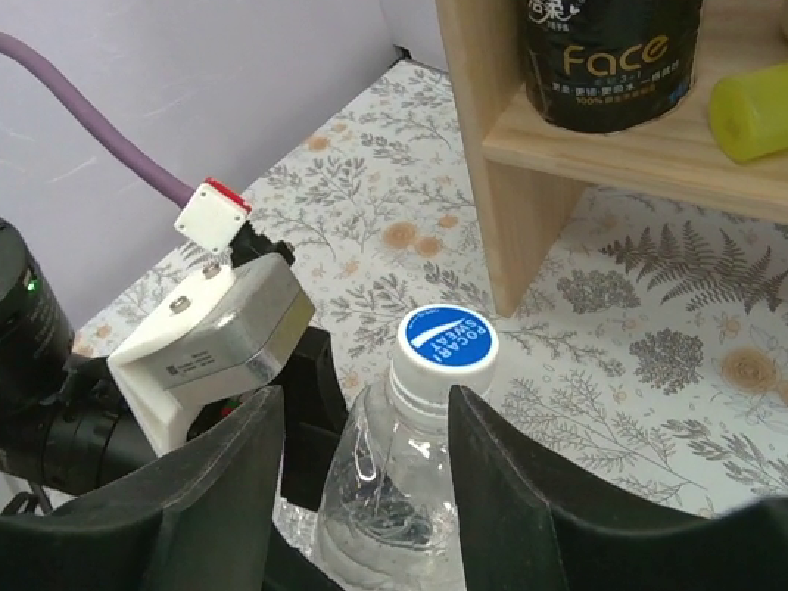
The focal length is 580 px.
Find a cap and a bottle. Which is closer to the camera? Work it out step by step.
Cap: at (447, 345), depth ≈ 16.1 cm
Bottle: at (774, 109), depth ≈ 29.1 cm
Comparison: 16.1 < 29.1
Answer: cap
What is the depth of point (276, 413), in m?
0.135
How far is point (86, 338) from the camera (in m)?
0.707
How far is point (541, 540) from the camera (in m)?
0.068
